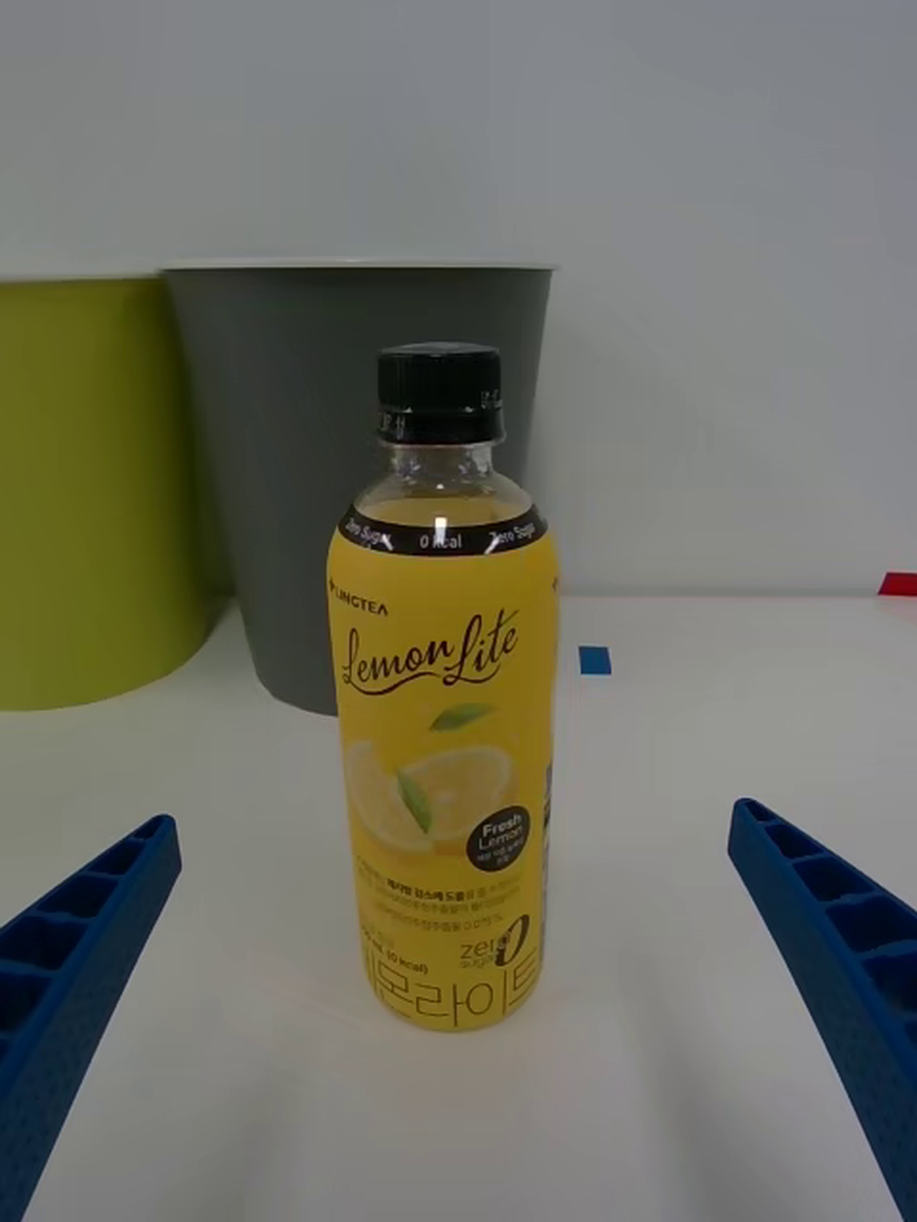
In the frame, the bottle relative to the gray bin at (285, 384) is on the right.
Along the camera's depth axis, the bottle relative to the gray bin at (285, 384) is closer.
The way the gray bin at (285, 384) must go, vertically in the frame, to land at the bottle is down.
